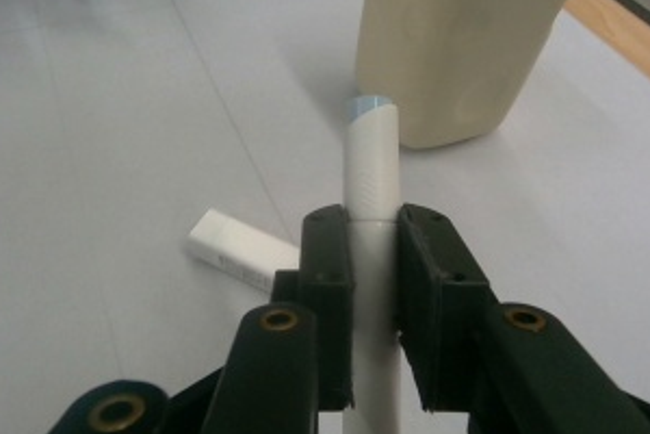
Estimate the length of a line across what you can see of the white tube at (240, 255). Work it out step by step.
Actual span: about 2.4 cm
Edge pixels: (231, 274), (254, 228)
Span in pixels = sqrt((254 - 231)^2 + (274 - 228)^2) = 51 px
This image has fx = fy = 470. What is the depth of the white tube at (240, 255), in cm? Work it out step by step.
Depth = focal length * actual span / span in pixels = 470 * 2.4 / 51 = 22.1 cm
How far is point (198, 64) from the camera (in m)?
0.312
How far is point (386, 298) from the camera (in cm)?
9.5
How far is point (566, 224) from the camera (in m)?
0.261
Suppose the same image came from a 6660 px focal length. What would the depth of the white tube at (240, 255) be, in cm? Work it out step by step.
Depth = focal length * actual span / span in pixels = 6660 * 2.4 / 51 = 313.4 cm
